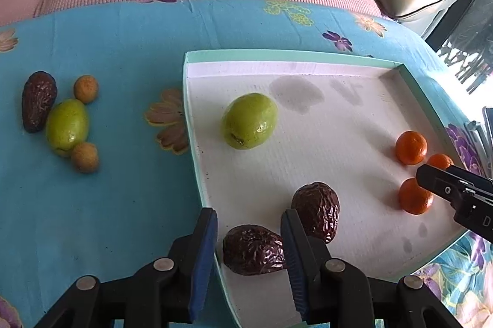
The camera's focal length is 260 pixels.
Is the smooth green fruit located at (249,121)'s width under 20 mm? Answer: no
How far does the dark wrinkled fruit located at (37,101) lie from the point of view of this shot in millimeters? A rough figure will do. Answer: 176 mm
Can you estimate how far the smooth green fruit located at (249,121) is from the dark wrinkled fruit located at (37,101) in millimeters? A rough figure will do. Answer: 188 mm
